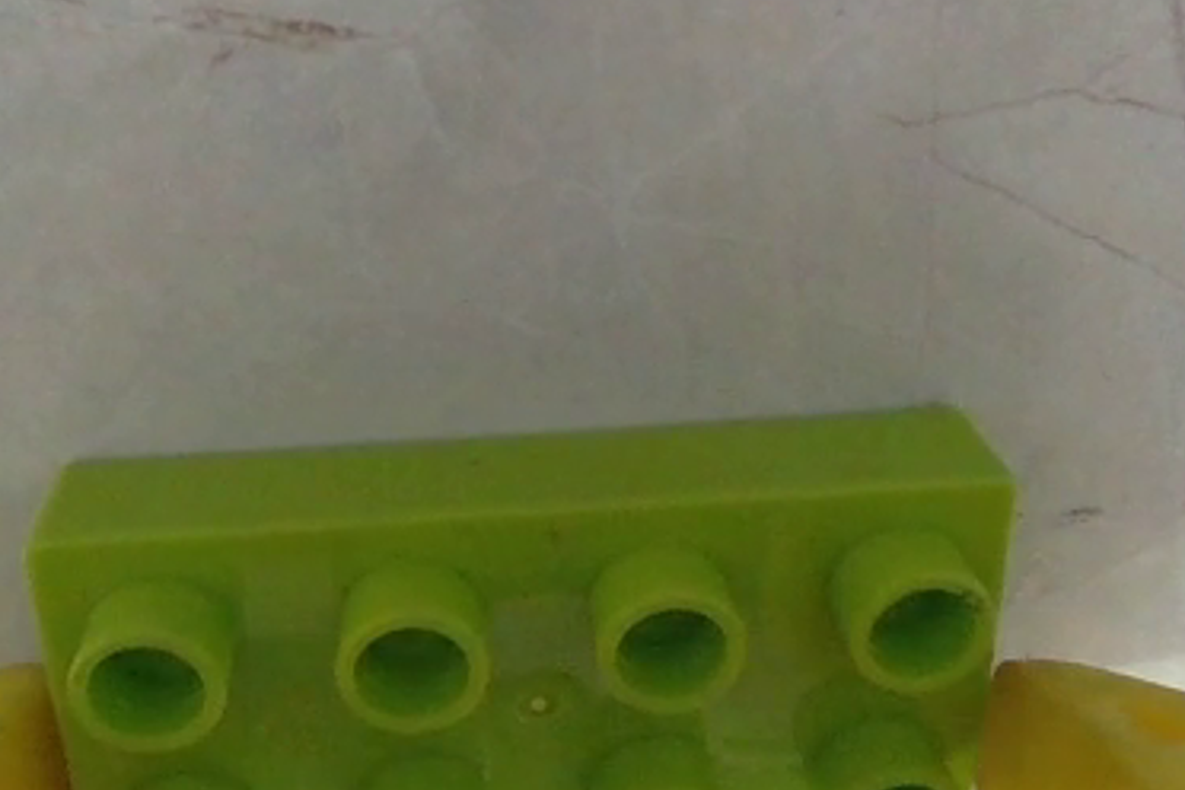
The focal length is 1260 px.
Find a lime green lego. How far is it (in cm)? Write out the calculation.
Position in the image: (428, 670)
Edge pixels: (57, 702), (991, 642)
Size in pixels = √((991 - 57)² + (702 - 642)²) = 936 px
Real size ≈ 6.0 cm
Distance from the camera = focal length × real size / size in pixels = 1260 × 6.0 / 936 = 8.1 cm
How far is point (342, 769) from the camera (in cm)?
8.5
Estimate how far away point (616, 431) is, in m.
0.09
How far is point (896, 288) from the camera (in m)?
0.09
